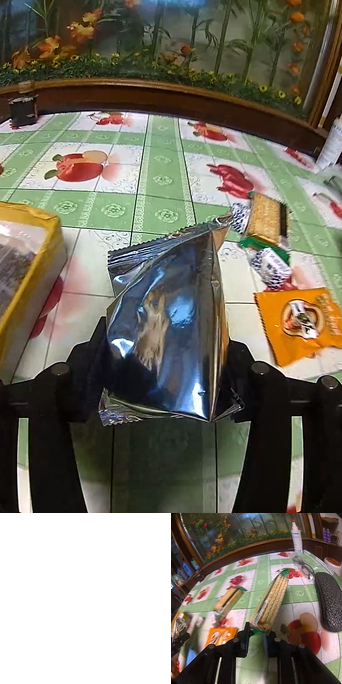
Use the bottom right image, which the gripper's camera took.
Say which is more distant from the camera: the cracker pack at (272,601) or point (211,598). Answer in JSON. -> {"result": "point (211,598)"}
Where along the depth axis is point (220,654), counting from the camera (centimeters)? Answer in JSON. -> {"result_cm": 5.8}
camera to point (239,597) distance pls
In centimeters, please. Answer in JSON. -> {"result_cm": 22.7}
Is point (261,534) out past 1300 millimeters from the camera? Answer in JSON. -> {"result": false}
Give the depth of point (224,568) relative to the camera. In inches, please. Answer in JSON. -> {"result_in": 18.5}
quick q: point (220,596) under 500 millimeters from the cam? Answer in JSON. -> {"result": true}
